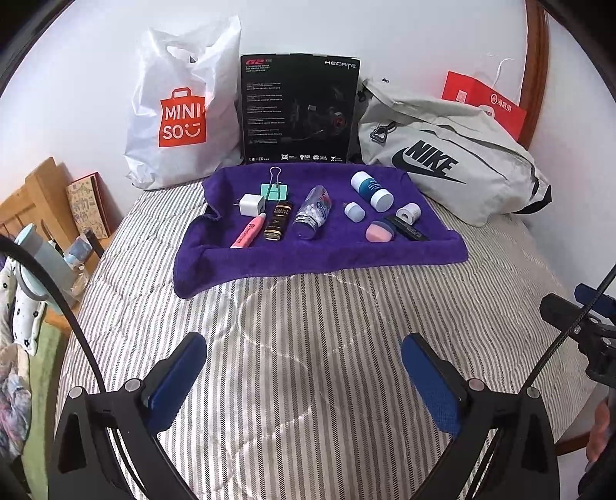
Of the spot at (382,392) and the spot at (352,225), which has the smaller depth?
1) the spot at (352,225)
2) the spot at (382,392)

2

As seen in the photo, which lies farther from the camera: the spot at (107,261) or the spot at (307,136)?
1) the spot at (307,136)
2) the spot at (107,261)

1

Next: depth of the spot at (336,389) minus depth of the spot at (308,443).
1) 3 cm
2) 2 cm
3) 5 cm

1

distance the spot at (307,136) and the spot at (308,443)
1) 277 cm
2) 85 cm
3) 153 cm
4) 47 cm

4

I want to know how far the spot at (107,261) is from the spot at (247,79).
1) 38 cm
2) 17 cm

1

